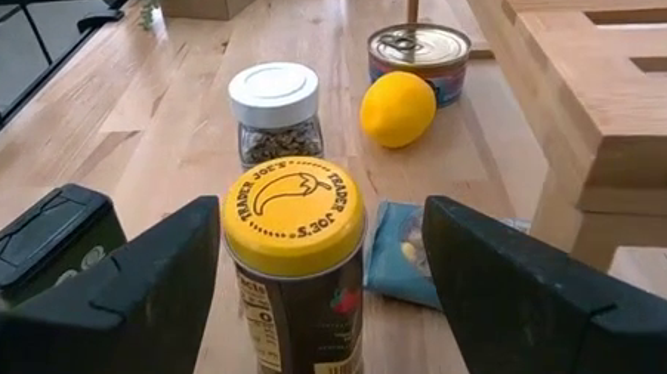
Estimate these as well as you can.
Query: Hey, if I nudge the gripper 20 cm forward, are the fingertips going to end up short of the white-lidded jar at (274,110)? Answer yes or no.
Result: No.
Query: Toward the white-lidded jar at (274,110), does the yellow-lidded jar at (290,274) need to move up or down in the image?
Result: Up.
Query: Camera-relative depth: does the yellow-lidded jar at (290,274) move closer or farther to get to the white-lidded jar at (274,110)?
Result: Farther.
Query: Would a rightward motion of the gripper carry it away from the white-lidded jar at (274,110)? Answer yes or no.
Result: Yes.
